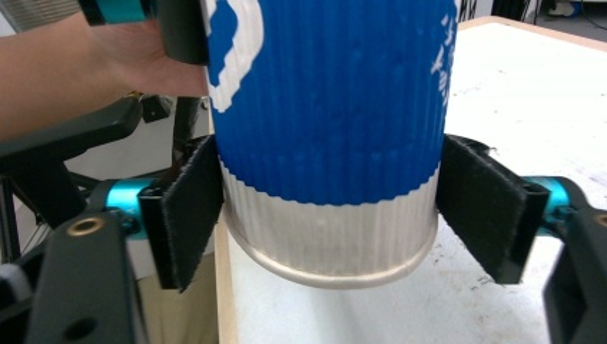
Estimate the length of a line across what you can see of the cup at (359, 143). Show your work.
Real size ≈ 6.1 cm
Endpoints: (218, 143), (441, 143)
Size in pixels = 441 - 218 = 223 px
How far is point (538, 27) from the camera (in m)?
0.499
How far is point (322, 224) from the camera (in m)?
0.081
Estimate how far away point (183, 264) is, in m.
0.081
